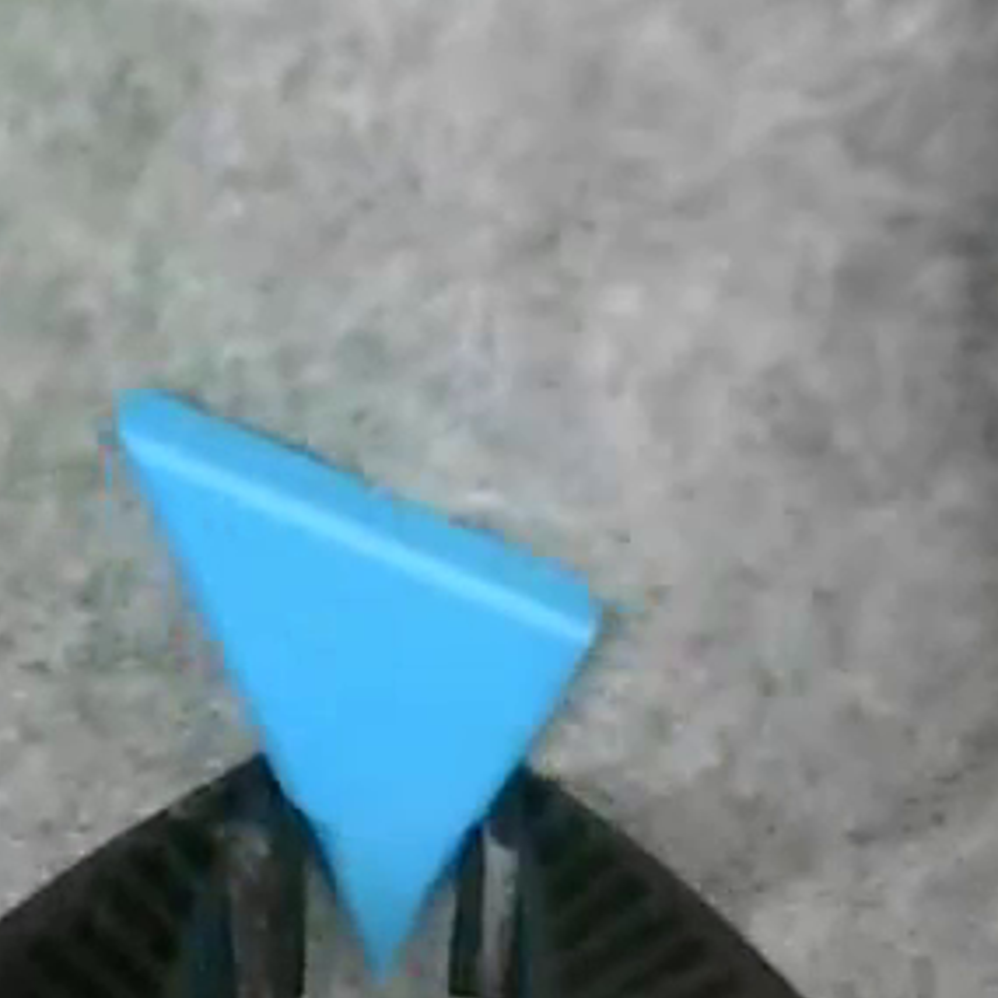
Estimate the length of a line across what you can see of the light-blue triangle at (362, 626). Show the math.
Actual span ~ 2.3 cm
Edges: (237, 689), (522, 546)
Span in the image = sqrt((522 - 237)**2 + (689 - 546)**2) = 319 px
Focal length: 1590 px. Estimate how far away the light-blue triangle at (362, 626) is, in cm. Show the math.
Depth = focal length * actual span / span in the image = 1590 * 2.3 / 319 = 11.5 cm
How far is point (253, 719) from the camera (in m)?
0.116
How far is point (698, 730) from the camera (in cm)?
12.0
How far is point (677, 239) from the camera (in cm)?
10.3
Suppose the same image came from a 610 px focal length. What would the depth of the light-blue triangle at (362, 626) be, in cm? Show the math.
Depth = focal length * actual span / span in the image = 610 * 2.3 / 319 = 4.4 cm
